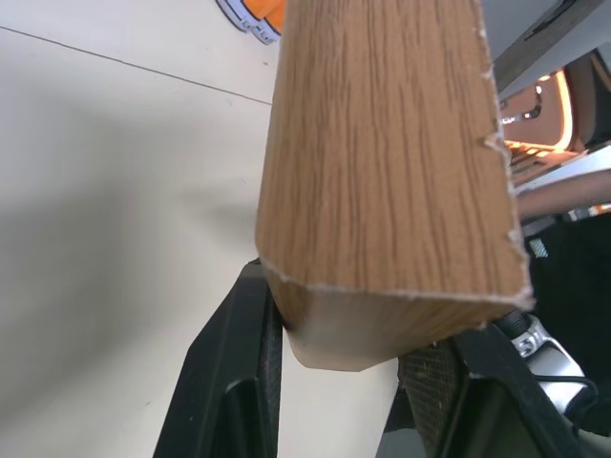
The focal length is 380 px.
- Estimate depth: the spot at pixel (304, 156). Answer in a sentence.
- The depth of the spot at pixel (304, 156) is 57 millimeters.
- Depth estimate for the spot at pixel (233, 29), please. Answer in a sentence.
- Measured from the camera, the spot at pixel (233, 29) is 471 millimeters away.
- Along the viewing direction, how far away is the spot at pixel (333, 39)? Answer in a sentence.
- The distance between the lens and the spot at pixel (333, 39) is 62 millimeters.
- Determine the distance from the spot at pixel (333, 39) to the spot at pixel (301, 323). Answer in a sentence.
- A straight line from the spot at pixel (333, 39) to the spot at pixel (301, 323) would be 48 millimeters long.
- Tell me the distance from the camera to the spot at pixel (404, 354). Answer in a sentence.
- The spot at pixel (404, 354) is at a depth of 81 millimeters.
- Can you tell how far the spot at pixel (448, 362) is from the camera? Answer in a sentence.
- The picture puts the spot at pixel (448, 362) at a depth of 67 millimeters.
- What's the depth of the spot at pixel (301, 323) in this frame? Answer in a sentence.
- The distance between the camera and the spot at pixel (301, 323) comes out to 62 millimeters.
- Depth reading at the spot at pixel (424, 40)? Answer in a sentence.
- Along the camera's viewing axis, the spot at pixel (424, 40) is 62 millimeters out.
